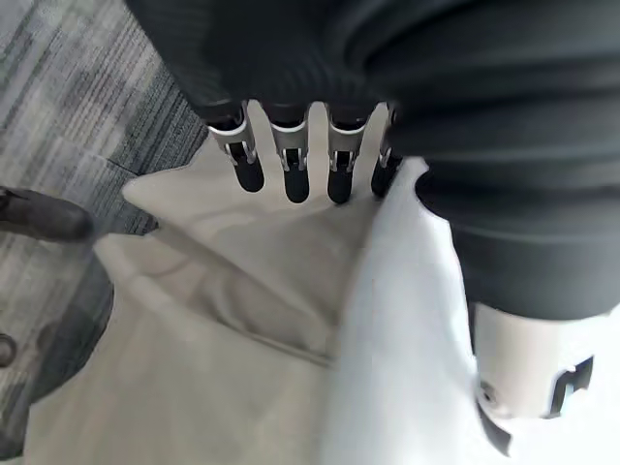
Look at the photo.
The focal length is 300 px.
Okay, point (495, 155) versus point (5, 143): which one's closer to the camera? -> point (495, 155)
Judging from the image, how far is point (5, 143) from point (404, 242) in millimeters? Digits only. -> 619
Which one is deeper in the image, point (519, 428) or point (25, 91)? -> point (25, 91)
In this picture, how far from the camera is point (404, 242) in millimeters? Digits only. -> 134
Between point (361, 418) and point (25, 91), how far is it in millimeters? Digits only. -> 650
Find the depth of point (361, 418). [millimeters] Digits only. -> 123
